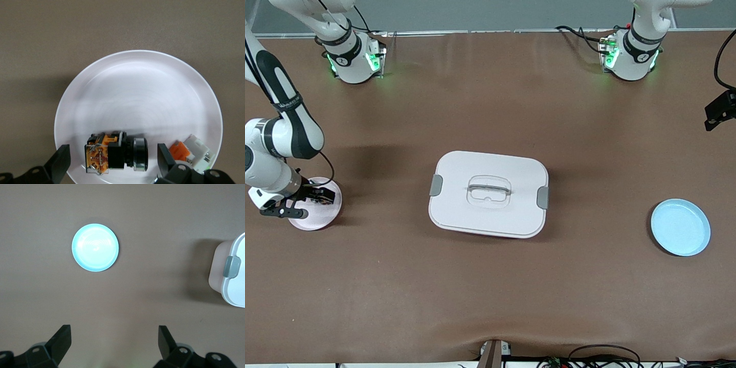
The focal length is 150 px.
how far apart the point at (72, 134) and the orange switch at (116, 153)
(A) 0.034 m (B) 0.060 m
(B)
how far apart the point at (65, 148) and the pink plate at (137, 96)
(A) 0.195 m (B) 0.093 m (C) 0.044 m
(B)
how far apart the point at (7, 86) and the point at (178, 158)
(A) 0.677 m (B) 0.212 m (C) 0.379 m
(B)
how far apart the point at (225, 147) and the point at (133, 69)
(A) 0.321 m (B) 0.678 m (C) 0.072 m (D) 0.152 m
(D)
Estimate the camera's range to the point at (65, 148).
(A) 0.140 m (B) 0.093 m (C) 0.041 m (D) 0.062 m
(A)
